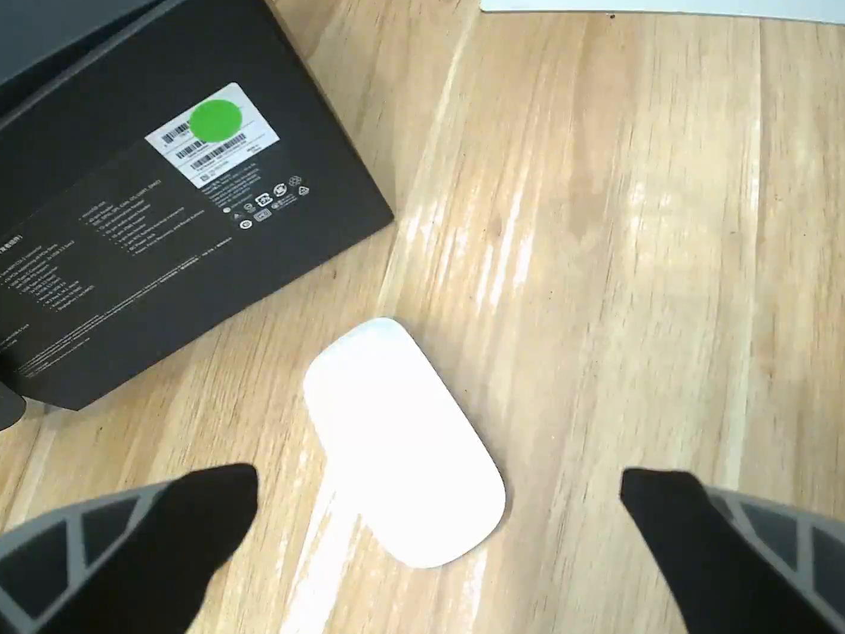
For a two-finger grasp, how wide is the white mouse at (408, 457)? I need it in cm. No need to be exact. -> Approx. 7 cm
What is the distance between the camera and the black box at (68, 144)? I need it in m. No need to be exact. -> Approx. 0.18 m
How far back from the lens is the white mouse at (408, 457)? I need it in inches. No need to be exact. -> Approx. 10 in
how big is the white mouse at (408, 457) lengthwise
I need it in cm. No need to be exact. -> Approx. 11 cm
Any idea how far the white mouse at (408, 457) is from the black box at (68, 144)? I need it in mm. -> Approx. 174 mm
